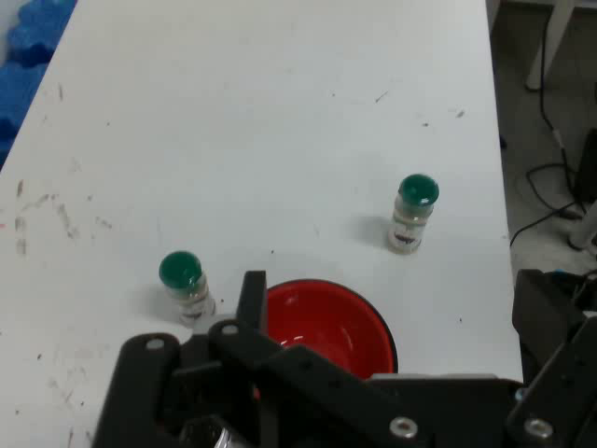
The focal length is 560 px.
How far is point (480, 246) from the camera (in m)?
0.612
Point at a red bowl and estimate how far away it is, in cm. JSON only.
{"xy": [320, 315], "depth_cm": 54.7}
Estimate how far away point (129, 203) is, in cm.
65.6
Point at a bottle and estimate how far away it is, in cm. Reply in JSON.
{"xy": [417, 196], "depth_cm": 52.7}
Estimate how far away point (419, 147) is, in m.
0.682
